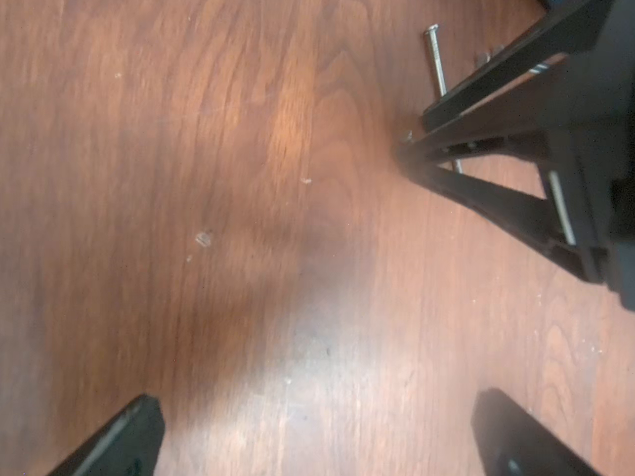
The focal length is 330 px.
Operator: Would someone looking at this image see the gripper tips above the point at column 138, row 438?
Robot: Yes
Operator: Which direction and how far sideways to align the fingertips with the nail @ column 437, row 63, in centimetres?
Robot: 5.6 centimetres right
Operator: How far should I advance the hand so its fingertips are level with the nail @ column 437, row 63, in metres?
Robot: Approx. 0.112 metres
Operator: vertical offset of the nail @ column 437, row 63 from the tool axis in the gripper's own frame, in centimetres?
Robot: 7.4 centimetres up
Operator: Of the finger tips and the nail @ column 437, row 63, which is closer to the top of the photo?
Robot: The nail @ column 437, row 63
